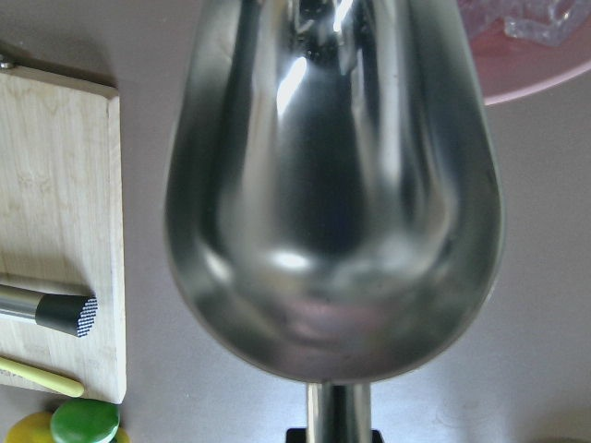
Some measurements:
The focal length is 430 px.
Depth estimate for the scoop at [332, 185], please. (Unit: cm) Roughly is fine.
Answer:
15 centimeters
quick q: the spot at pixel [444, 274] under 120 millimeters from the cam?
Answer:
No
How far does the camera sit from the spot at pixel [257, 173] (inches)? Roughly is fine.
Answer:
6 inches
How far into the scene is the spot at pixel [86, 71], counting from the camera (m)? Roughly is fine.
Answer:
0.26 meters
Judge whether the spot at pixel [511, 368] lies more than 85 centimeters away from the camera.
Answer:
No
